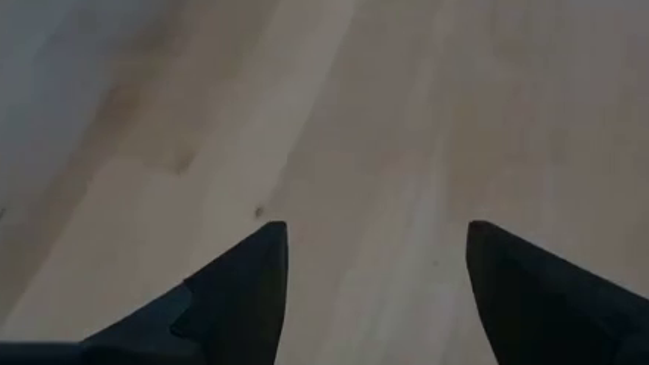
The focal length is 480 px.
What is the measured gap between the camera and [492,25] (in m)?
0.250

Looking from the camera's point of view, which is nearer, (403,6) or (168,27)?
(403,6)

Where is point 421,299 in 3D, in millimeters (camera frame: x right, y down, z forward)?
(39, 46, 191)

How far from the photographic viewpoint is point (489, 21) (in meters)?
0.252

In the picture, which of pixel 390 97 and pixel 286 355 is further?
pixel 390 97

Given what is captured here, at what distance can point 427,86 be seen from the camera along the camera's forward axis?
0.239 m

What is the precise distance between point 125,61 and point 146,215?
0.109m

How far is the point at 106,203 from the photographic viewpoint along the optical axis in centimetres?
23.9

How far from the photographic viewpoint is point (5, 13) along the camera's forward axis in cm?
32.7

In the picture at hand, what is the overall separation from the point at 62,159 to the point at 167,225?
80 mm

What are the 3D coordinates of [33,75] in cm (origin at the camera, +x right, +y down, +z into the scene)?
(-17.9, -6.6, 29.3)

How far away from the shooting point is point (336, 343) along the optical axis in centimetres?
18.9

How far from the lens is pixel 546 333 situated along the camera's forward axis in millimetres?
73

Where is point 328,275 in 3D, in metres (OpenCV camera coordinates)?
(0.002, 0.039, 0.202)

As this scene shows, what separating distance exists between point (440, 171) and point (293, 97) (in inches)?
3.41

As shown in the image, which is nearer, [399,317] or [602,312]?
[602,312]

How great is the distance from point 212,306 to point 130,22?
28.3 centimetres

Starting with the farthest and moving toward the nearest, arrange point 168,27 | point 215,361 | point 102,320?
point 168,27
point 102,320
point 215,361

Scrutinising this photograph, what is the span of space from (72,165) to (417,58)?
191mm

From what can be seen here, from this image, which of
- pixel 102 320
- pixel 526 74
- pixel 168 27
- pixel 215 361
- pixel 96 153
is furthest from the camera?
pixel 168 27

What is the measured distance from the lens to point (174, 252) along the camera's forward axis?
0.722 feet

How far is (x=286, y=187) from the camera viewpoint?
8.88 inches
